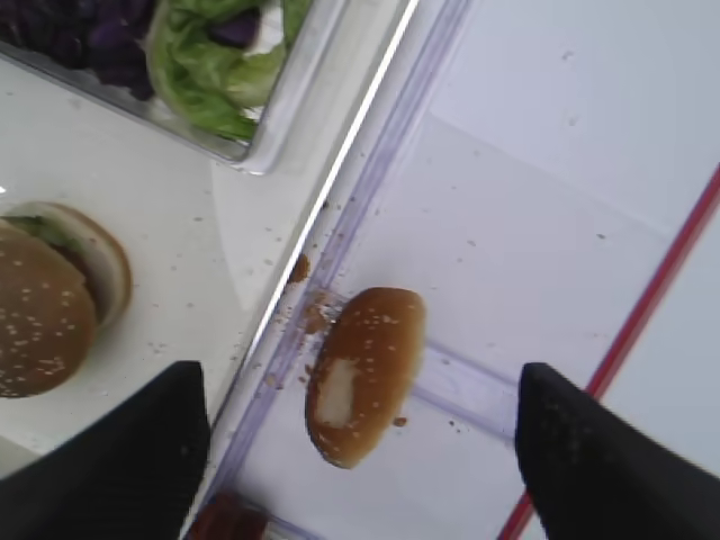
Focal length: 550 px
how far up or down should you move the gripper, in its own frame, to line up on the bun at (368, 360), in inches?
down 2.2 inches
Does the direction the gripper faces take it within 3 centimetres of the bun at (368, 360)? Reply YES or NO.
NO
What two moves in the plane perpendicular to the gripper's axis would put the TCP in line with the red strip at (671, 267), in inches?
right 6.6 inches, then down 1.7 inches
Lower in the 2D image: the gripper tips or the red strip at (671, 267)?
the gripper tips
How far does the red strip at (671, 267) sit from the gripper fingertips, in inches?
9.7 inches
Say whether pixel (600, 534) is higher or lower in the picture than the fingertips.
lower
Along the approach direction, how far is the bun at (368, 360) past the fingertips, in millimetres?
105 millimetres
